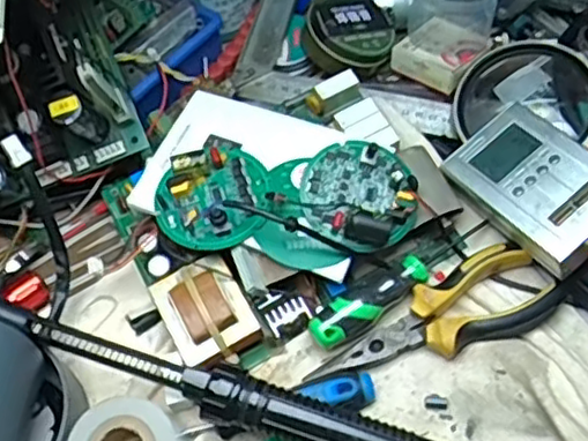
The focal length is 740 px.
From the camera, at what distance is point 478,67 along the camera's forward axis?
1.690 ft

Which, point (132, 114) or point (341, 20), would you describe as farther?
point (341, 20)

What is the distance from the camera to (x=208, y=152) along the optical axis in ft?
1.53

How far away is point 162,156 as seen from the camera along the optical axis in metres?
0.47

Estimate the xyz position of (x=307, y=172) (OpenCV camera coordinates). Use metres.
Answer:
(0.009, -0.029, 0.455)

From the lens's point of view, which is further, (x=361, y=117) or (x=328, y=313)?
(x=361, y=117)

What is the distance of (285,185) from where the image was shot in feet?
1.51

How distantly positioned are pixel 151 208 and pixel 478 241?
0.680ft

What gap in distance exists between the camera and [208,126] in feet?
1.59

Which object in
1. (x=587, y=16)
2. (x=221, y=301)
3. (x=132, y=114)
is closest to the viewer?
(x=221, y=301)

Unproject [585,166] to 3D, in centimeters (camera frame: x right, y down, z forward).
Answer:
(17.3, -3.2, 43.4)

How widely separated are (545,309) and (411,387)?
0.297ft

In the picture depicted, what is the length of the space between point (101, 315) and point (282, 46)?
236 mm

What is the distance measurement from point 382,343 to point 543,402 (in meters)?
0.10

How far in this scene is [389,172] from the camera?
455mm

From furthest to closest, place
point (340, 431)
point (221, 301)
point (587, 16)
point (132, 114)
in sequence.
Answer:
point (587, 16) → point (132, 114) → point (221, 301) → point (340, 431)

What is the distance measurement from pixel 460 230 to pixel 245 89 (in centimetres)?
18.7

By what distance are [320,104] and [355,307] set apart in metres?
0.15

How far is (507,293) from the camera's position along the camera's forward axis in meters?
0.46

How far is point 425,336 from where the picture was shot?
1.423 feet

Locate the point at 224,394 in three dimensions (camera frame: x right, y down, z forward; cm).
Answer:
(-3.7, 9.2, 39.8)

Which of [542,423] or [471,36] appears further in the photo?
[471,36]

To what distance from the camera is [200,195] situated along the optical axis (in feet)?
1.50
